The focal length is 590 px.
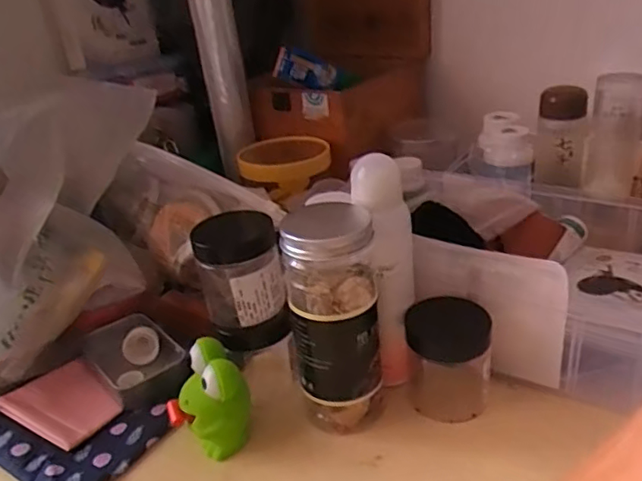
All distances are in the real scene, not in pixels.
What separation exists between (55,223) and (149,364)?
0.505ft

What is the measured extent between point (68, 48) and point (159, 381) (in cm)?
48.8

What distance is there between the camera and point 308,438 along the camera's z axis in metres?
0.412

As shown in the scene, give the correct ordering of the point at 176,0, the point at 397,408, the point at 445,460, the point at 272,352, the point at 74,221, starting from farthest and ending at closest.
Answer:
1. the point at 176,0
2. the point at 74,221
3. the point at 272,352
4. the point at 397,408
5. the point at 445,460

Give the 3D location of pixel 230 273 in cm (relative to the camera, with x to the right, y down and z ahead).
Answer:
(-6.2, 2.3, 40.4)

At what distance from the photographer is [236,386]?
38.8 cm

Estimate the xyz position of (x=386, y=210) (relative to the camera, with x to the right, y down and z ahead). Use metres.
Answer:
(0.043, -0.019, 0.380)

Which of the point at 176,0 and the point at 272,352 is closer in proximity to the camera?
the point at 272,352

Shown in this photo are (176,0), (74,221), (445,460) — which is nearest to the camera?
(445,460)

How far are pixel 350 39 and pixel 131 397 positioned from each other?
2.037 feet

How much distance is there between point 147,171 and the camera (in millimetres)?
619

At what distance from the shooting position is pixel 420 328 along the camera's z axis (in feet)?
1.300

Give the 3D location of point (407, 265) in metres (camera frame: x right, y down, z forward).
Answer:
(0.060, 0.018, 0.410)

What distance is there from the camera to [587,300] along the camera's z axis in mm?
447

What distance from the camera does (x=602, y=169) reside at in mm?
566

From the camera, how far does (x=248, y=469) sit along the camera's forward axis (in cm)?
39.1

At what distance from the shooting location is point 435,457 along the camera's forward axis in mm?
386

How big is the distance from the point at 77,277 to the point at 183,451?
18.4 centimetres

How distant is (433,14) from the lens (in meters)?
0.755

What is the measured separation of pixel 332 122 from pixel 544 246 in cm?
28.5

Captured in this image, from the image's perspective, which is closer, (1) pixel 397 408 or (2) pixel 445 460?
(2) pixel 445 460

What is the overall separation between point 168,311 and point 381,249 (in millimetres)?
268
